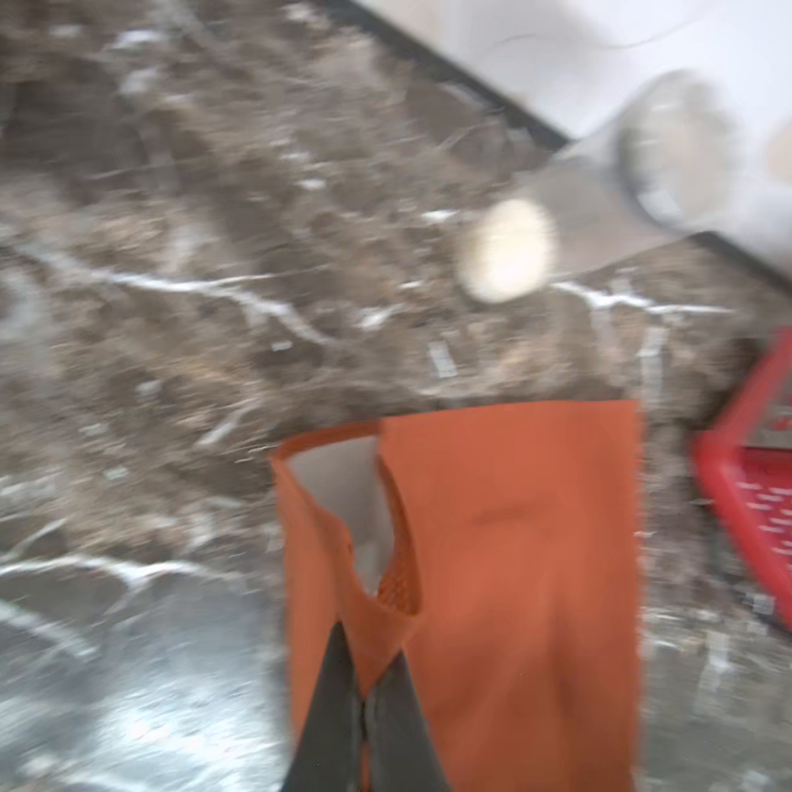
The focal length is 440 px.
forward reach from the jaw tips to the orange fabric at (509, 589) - 0.17 m.
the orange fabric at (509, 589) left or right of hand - Right.
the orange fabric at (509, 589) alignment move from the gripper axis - Right by 0.11 m, then down by 0.18 m.
